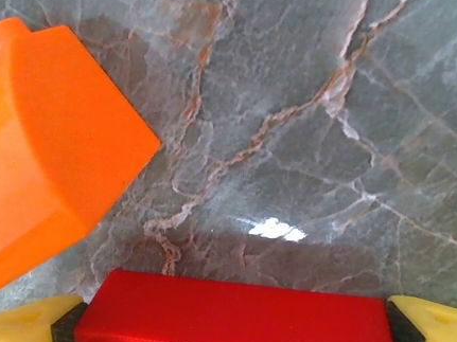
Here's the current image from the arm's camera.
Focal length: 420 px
Turn the image a quarter turn anticlockwise: which of the orange curved lego seen at [18, 156] or the red lego seen at [230, 330] is then nearer the left-hand edge?
=> the orange curved lego
In a mirror-image copy of the picture, is the red lego seen at [230, 330] farther right than the orange curved lego seen at [18, 156]?
=> no
Suppose you list the objects from nearest to farthest relative to the camera. Is the orange curved lego seen at [18, 156] listed later than the red lego seen at [230, 330]?
=> no
Does the orange curved lego seen at [18, 156] miss out on being the more distant of it and the red lego seen at [230, 330] from the lens?
=> yes
